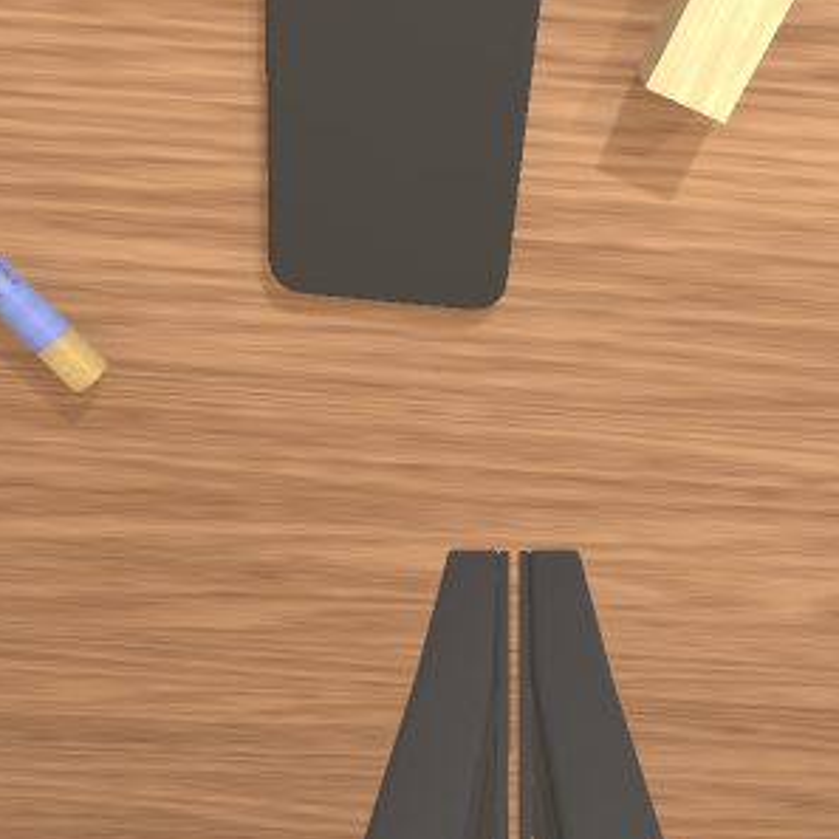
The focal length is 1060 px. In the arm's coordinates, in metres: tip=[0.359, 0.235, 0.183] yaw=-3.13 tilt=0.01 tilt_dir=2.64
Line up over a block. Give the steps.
Block: at (730, 1)
Going straight down, the gripper lands at: (505, 45)
Gap right in the image ≈ 0.060 m
Gap up in the image ≈ 0.014 m
Image right, in the arm's axes = (cos(yaw), sin(yaw)) = (cos(-3.13), sin(-3.13)) = (-1.000, -0.012)
Image up, in the arm's axes = (-sin(yaw), cos(yaw)) = (0.012, -1.000)
Move = gap right × image right + gap up × image up = 0.060 × (-1.000, -0.012) + 0.014 × (0.012, -1.000) = (-0.060, -0.015) m
Target = tip + move = (0.359, 0.235) + (-0.060, -0.015) = (0.299, 0.220) m
Distance to move = √((-0.060)² + (-0.015)²) = 0.062 m
Lined up before the move (within 0.02 m)? 0.062 ≥ 0.02, so no
